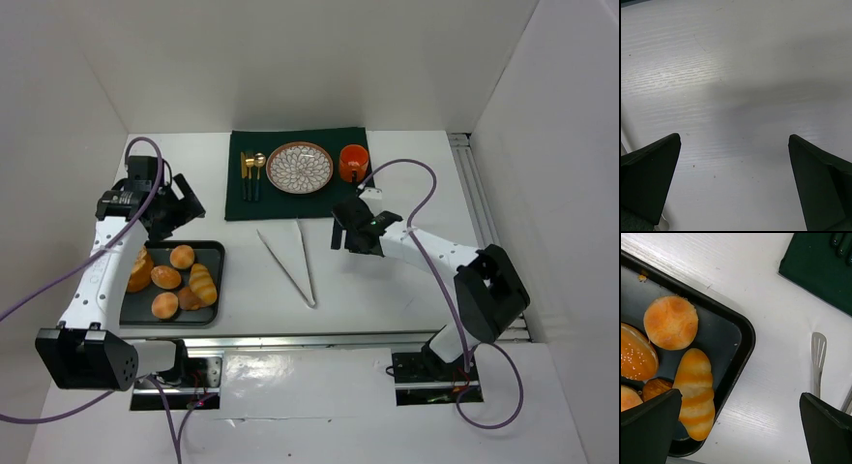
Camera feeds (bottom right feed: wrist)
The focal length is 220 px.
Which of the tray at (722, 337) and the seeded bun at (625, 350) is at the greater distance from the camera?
The tray is the farther one.

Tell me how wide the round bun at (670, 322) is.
Approximately 6.5 centimeters.

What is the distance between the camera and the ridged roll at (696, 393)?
I'd say 29.4 centimeters.

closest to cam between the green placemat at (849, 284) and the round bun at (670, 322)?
The closer one is the round bun.

